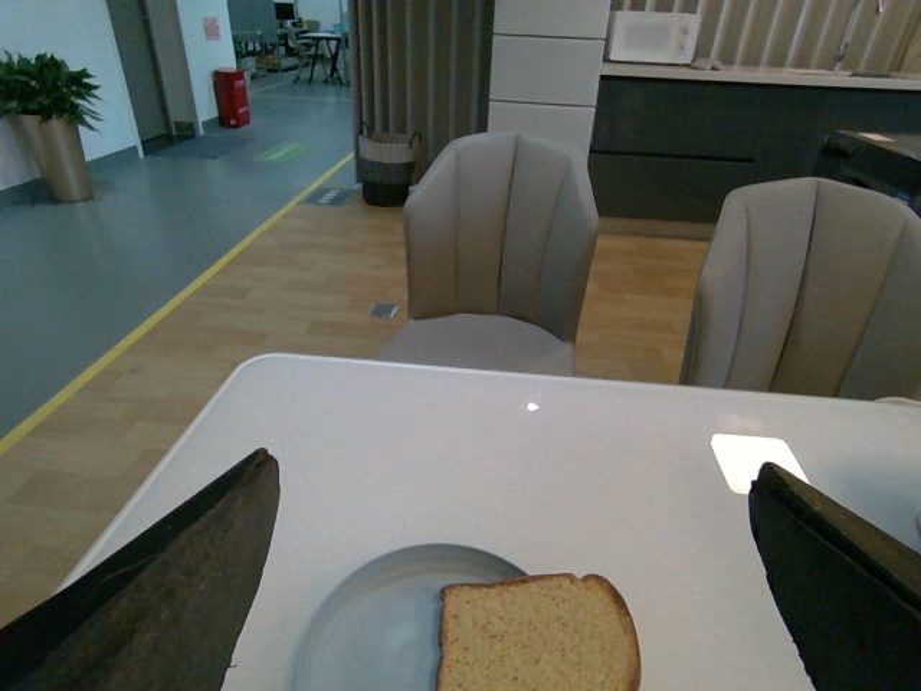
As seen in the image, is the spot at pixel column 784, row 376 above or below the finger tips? The spot at pixel column 784, row 376 appears above the finger tips in the image.
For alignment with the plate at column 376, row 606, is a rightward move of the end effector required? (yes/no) No
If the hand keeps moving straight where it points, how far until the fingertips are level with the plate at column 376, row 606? 0.216 meters or so.
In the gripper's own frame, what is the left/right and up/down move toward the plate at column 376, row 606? Move 0.075 meters to the left and 0.334 meters down.
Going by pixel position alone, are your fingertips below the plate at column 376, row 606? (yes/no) No.
